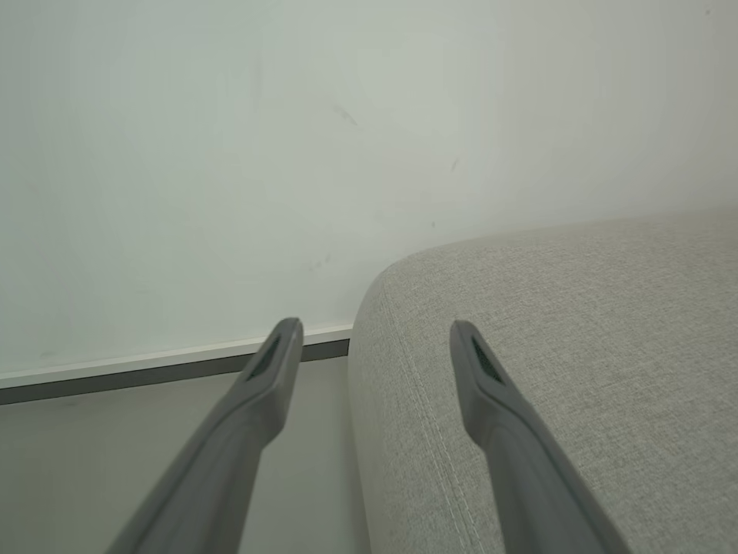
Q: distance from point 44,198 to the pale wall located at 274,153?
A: 0.317 m
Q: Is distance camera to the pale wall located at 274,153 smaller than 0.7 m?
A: yes
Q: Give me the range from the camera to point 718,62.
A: 0.547 m
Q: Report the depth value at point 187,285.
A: 0.615 m
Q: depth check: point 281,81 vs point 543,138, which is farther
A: point 543,138
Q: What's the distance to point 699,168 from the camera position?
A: 0.635 m
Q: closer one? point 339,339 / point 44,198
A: point 44,198
